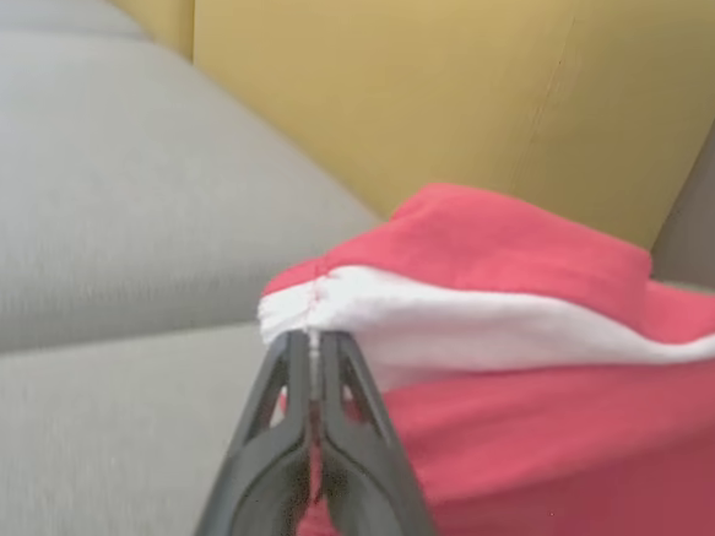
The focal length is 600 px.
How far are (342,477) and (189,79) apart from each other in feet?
3.844

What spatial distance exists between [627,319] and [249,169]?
2.227ft

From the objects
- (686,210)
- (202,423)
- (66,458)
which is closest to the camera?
(66,458)

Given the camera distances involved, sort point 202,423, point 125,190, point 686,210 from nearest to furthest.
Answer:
point 202,423 < point 125,190 < point 686,210

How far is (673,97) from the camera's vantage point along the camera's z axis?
2.194ft

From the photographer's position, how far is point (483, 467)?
0.106 m

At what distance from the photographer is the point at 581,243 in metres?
0.117

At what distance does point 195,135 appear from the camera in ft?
2.677

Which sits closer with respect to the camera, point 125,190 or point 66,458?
point 66,458

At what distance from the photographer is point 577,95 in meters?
0.610

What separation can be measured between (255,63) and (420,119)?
0.534 meters

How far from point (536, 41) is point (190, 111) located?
1.764ft

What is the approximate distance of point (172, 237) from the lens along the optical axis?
1.889 feet

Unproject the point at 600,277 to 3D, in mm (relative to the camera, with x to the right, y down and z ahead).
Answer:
(44, 2, 112)

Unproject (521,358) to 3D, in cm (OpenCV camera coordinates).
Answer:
(2.9, 1.6, 11.0)

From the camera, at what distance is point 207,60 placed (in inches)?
54.39

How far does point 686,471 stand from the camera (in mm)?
137

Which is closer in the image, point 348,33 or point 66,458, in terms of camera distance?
point 66,458

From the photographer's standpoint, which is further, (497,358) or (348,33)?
(348,33)

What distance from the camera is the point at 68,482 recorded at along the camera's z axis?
10.87 inches

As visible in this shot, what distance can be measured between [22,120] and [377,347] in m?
0.803

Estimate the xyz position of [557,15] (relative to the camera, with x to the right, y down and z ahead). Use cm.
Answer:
(19.1, -24.2, 59.9)

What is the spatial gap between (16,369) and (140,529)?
6.13 inches
